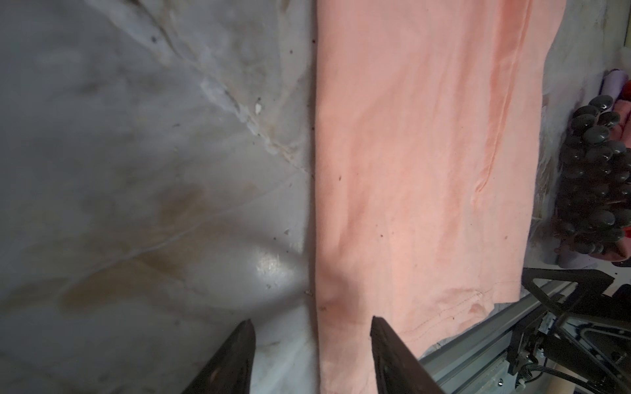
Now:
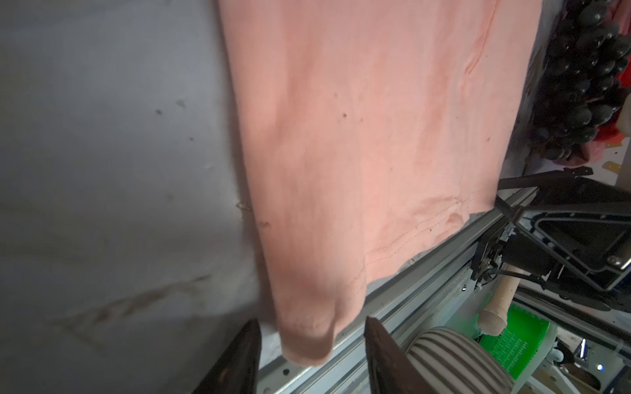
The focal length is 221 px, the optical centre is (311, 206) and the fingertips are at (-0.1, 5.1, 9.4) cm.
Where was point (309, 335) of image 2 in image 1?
out of view
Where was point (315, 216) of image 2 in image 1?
[358, 307]
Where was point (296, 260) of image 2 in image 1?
[343, 338]
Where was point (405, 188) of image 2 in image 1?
[428, 280]
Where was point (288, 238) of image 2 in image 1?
[337, 320]
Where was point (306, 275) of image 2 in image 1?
[349, 352]
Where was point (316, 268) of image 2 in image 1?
[356, 347]
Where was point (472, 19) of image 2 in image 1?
[476, 161]
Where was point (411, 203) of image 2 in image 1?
[434, 292]
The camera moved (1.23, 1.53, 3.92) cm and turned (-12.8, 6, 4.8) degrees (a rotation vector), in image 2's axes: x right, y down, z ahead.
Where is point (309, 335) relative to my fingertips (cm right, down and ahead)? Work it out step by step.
Match in image 1: out of view, so can't triangulate
Estimated depth ≈ 8.7 cm
Right of the camera ≈ -0.1 cm
Down from the camera ≈ 4.7 cm
Offset = (right, down, depth) - fingertips = (-0.1, 4.7, 8.7) - (-0.1, 5.1, 9.4) = (0.0, -0.4, -0.7) cm
If I closed now, would that point be between the fingertips? yes
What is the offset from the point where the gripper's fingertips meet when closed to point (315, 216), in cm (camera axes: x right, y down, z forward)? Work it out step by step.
Match in image 1: (358, 307)
Lens distortion: small, but non-square pixels can throw off triangulation
Estimated depth ≈ 7.9 cm
Right of the camera = (x - centre x) * depth / focal length = (315 - 311) * 7.9 / 221 = 0.1 cm
Down from the camera = (y - centre y) * depth / focal length = (216 - 206) * 7.9 / 221 = 0.4 cm
Offset = (right, down, depth) - fingertips = (0.1, 0.4, 7.9) - (-0.1, 5.1, 9.4) = (0.2, -4.7, -1.5) cm
If I closed now, would that point be between the fingertips? no
